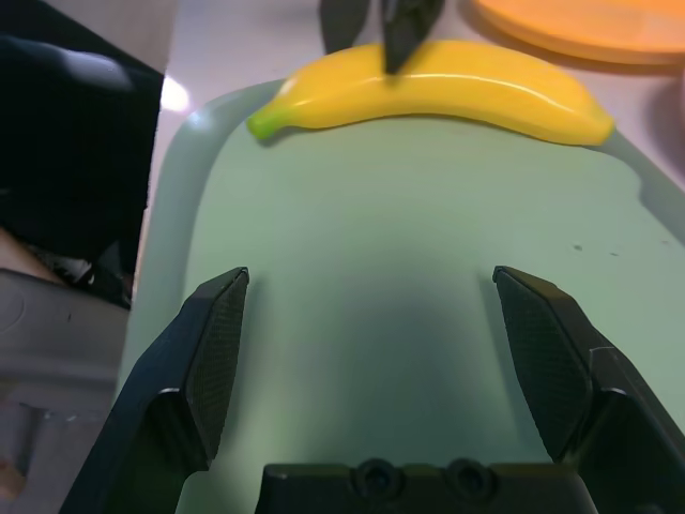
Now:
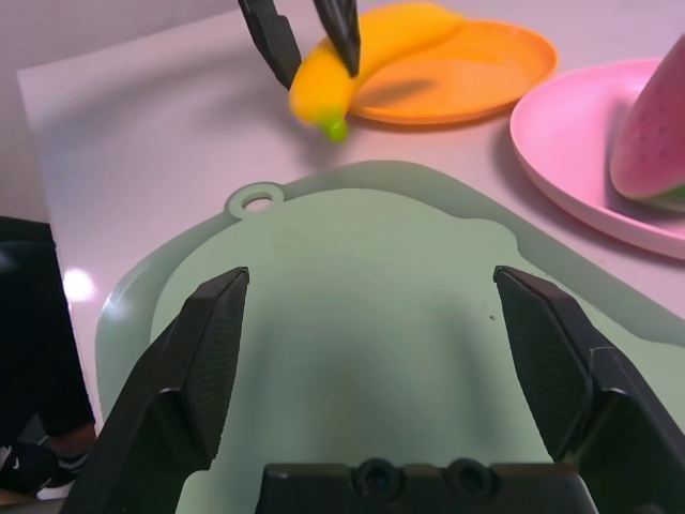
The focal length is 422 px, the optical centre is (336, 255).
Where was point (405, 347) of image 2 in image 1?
[463, 247]
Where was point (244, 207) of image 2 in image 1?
hidden
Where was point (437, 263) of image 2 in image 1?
[533, 185]
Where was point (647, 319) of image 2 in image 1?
out of view
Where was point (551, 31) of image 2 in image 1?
out of view
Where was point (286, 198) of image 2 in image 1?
hidden
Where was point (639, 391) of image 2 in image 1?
on the gripper
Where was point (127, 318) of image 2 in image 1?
[206, 137]
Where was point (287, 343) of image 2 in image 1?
[344, 204]
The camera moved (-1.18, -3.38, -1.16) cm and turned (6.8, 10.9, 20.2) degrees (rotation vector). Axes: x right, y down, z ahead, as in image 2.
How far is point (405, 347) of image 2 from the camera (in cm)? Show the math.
Match in image 1: (463, 247)
Lens distortion: small
Corrected for the turn = (463, 247) rotated by (-6.8, -10.9, -20.2) degrees = (379, 268)
Shift in y = 268 - 347 = -79 px
Pixels from centre = 268 - 255 = 13 px
Depth = (focal length · move down - pixels from centre · move ahead) / shift = (422 · (-3.38) - 13 · (-1.16)) / (-79) = (-1426.36 - (-15.08)) / (-79) = -1411.28 / (-79) = 17.9 cm
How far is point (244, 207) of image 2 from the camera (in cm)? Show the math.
Match in image 1: hidden, so can't triangulate
Depth ≈ 27.1 cm
